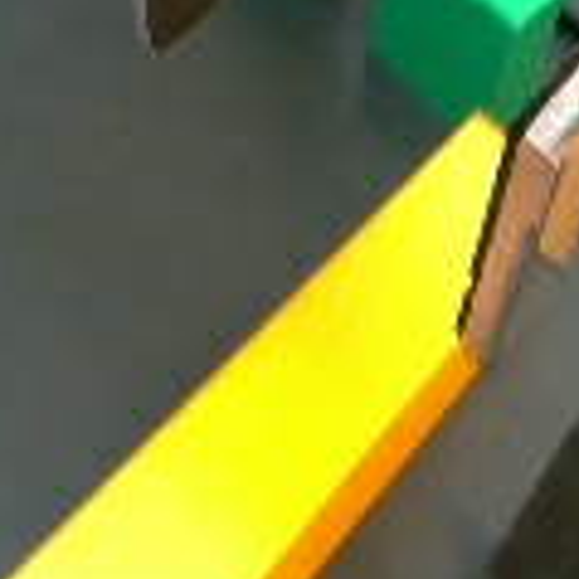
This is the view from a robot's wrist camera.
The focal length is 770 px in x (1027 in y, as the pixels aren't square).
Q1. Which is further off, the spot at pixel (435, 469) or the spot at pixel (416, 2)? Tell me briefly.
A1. the spot at pixel (416, 2)

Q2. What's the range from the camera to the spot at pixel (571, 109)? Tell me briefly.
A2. About 111 millimeters from the camera.

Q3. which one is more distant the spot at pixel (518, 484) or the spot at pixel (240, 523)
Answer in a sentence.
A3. The more distant is the spot at pixel (518, 484).

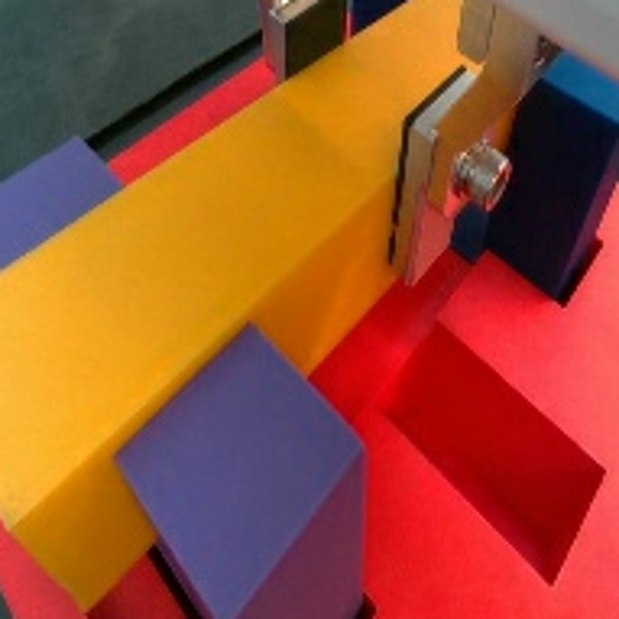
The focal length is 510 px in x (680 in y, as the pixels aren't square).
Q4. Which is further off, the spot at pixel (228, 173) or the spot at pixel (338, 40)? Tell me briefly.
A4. the spot at pixel (338, 40)

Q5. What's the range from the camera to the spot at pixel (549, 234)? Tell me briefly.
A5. About 163 millimeters from the camera.

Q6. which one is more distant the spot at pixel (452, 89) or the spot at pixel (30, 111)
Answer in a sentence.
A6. The more distant is the spot at pixel (30, 111).

